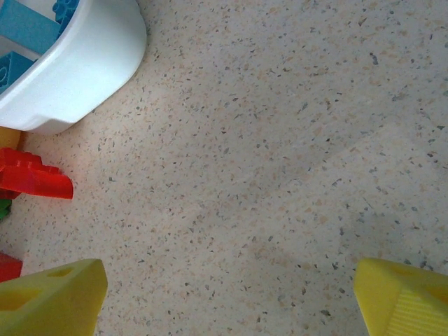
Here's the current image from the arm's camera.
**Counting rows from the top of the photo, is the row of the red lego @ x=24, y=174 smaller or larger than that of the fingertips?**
smaller

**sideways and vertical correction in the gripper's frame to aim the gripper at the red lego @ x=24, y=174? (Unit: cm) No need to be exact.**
left by 16 centimeters, then down by 2 centimeters

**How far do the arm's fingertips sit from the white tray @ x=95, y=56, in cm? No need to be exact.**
~17 centimeters

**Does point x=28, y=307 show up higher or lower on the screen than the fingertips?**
lower

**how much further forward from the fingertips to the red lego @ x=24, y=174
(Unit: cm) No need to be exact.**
~12 centimeters

